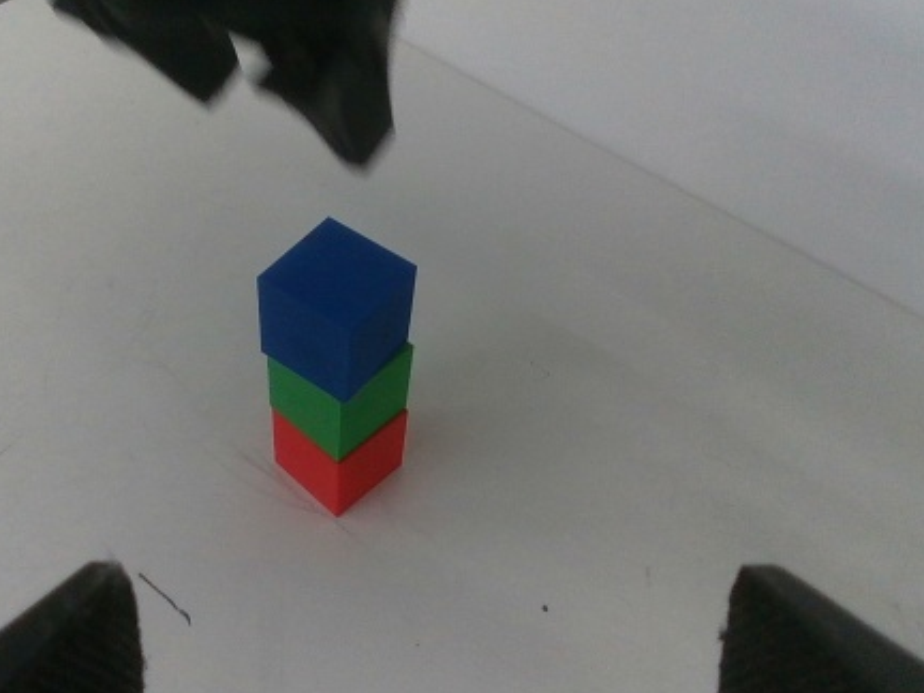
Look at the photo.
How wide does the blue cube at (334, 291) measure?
7.0 centimetres
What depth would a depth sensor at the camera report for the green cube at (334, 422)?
45.2 centimetres
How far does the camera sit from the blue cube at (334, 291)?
41.0 centimetres
